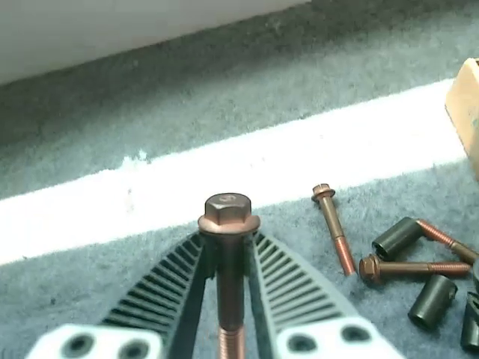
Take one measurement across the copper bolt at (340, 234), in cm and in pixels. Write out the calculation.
Actual size ~ 7.0 cm
Endpoints: (319, 184), (355, 268)
Size in the image = sqrt((355 - 319)**2 + (268 - 184)**2) = 91 px
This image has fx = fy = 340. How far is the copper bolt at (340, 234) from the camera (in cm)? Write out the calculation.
Distance = focal length * actual size / size in the image = 340 * 7.0 / 91 = 26.2 cm
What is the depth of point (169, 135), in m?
0.349
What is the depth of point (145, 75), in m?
0.402
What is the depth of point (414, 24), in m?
0.379
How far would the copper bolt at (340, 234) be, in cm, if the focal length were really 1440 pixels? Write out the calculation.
Distance = focal length * actual size / size in the image = 1440 * 7.0 / 91 = 110.8 cm
